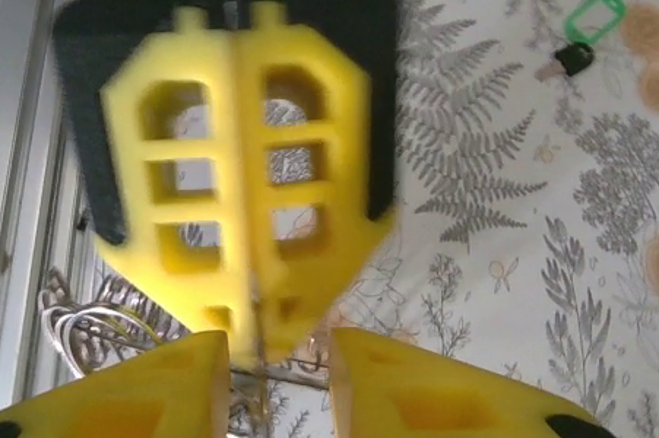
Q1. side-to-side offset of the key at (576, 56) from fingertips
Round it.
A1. right 18 centimeters

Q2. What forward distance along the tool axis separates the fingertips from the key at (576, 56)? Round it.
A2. 25 centimeters

